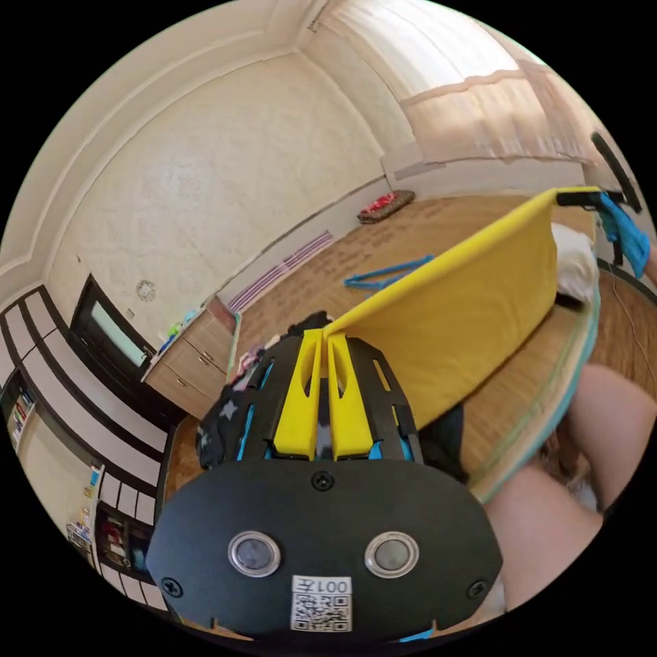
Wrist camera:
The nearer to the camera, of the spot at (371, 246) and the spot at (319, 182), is the spot at (371, 246).
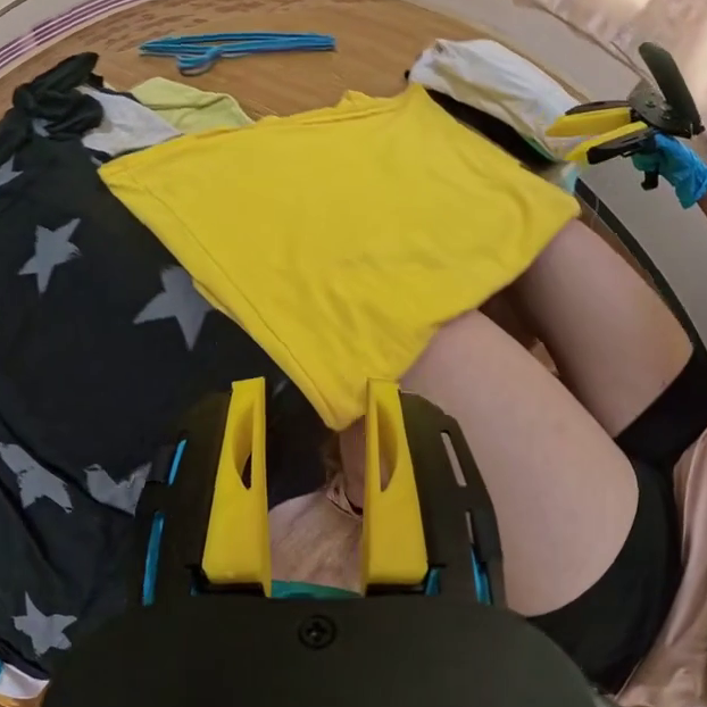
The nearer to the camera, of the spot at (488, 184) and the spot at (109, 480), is the spot at (109, 480).
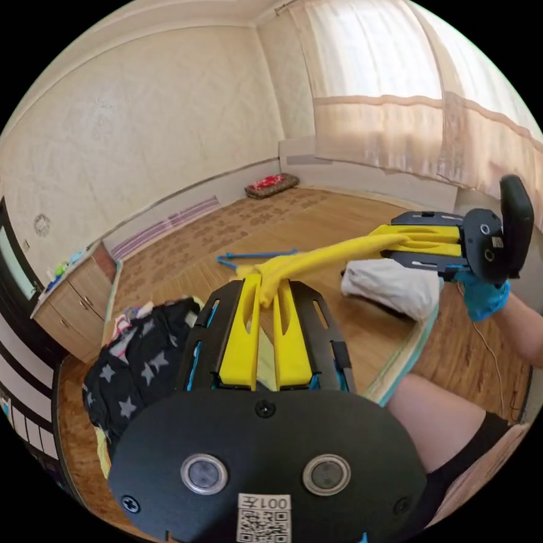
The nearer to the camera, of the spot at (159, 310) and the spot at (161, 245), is the spot at (159, 310).
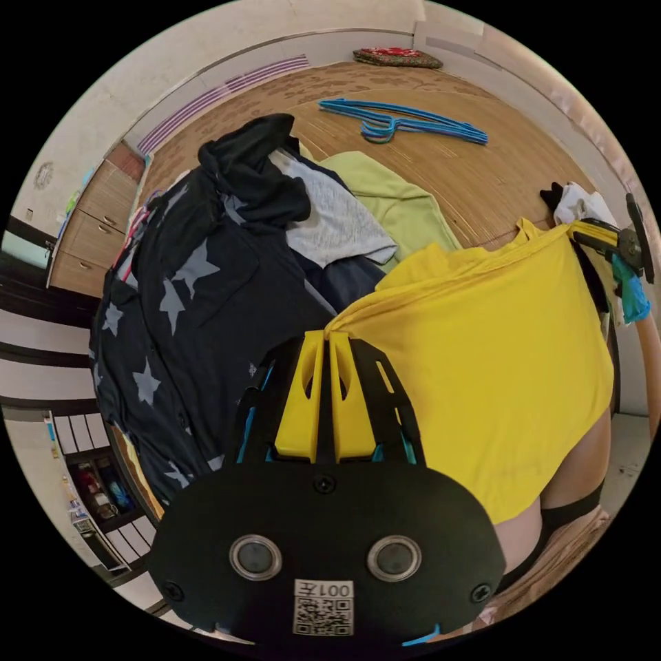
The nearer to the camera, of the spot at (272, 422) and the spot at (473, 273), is the spot at (272, 422).
